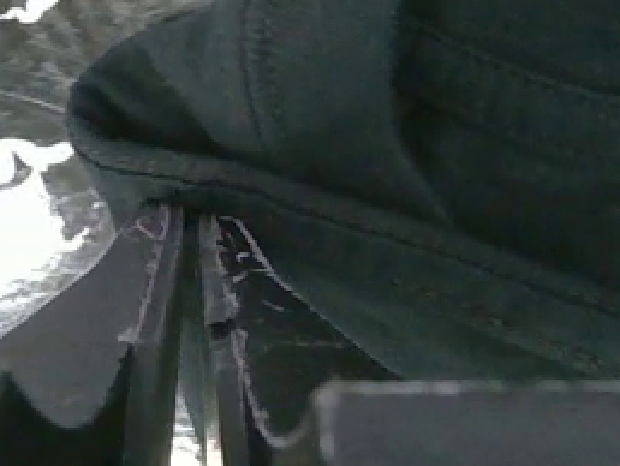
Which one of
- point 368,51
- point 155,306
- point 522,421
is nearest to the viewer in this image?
point 522,421

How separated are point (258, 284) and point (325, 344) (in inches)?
0.80

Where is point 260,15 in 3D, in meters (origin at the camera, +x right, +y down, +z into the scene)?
(-0.007, -0.031, 0.130)

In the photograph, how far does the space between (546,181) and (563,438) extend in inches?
3.85

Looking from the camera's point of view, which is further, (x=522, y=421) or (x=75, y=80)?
(x=75, y=80)

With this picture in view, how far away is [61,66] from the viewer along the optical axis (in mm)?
146

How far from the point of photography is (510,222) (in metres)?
0.134

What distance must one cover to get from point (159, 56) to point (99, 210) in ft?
0.107

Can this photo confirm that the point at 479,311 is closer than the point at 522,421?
No

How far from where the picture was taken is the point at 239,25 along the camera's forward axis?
132mm

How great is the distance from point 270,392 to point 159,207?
66 millimetres

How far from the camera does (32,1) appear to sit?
0.142 metres

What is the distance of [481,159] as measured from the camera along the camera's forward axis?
0.131 meters

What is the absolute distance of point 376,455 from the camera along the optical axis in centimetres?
4.3

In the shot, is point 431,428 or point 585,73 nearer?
point 431,428

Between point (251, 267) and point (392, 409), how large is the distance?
7.7cm

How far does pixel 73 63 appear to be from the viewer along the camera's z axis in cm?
14.6

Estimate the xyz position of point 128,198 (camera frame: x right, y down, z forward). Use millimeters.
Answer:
(-29, -5, 146)

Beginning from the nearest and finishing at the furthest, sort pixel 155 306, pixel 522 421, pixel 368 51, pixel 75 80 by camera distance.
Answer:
pixel 522 421, pixel 155 306, pixel 368 51, pixel 75 80

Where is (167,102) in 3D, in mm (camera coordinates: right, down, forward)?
(-22, -20, 142)

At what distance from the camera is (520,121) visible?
127 mm

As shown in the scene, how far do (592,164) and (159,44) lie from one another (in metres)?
0.063

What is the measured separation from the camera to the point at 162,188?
0.143 meters
